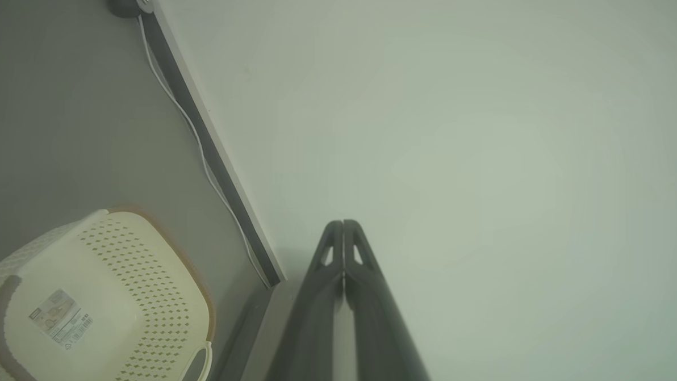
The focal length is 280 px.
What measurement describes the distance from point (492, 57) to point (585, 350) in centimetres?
116.6

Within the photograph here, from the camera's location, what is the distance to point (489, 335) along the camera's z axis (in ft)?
3.338

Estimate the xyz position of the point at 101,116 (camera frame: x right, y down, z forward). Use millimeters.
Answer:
(-462, -145, 552)

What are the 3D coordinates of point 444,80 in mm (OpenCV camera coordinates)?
(247, -256, 649)

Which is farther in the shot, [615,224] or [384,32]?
[615,224]

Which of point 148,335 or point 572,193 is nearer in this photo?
point 148,335

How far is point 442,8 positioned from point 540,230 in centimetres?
65.1

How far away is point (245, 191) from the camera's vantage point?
885mm

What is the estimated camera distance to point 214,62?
71.3 centimetres

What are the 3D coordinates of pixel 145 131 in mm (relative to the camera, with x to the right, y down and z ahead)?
(-438, -134, 646)

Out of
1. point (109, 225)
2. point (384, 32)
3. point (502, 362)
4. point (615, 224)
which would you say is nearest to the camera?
point (109, 225)

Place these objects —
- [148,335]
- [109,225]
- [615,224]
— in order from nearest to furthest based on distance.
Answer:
[109,225], [148,335], [615,224]

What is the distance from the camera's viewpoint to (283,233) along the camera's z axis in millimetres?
943

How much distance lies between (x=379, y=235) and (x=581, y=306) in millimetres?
752

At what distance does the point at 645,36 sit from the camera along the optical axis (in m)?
0.542

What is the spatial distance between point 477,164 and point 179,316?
0.768 metres

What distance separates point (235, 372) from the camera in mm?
658

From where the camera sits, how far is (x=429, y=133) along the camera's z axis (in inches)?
27.93

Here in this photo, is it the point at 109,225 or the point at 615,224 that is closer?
the point at 109,225

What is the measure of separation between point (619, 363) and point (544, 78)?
1224 mm

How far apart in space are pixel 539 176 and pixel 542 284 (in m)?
0.401

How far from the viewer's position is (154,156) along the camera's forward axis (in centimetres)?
65.7

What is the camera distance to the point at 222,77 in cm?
72.9
